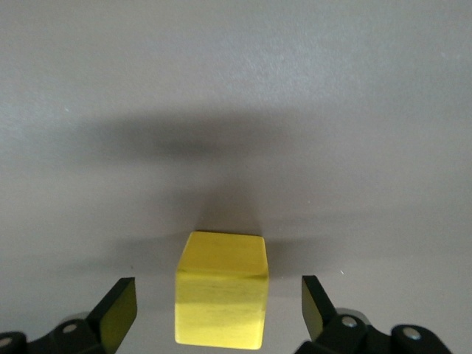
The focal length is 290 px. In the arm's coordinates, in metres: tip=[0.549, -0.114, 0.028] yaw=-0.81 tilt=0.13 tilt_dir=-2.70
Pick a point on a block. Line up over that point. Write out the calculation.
Block: at (222, 299)
Spot straight below the gripper: (218, 282)
Error right in the picture ≈ 0.002 m
Error up in the picture ≈ -0.003 m
Picture right, in the arm's axes = (cos(yaw), sin(yaw)) = (cos(-0.81), sin(-0.81)) = (0.689, -0.724)
Picture up, in the arm's axes = (-sin(yaw), cos(yaw)) = (0.724, 0.689)
Move = error right · picture right + error up · picture up = 0.002 · (0.689, -0.724) + (-0.003) · (0.724, 0.689) = (-0.001, -0.004) m
Target = tip + move = (0.549, -0.114) + (-0.001, -0.004) = (0.548, -0.118) m
Distance to move = √((-0.001)² + (-0.004)²) = 0.004 m
Lined up to begin with (within 0.02 m)? 0.004 < 0.02, so yes
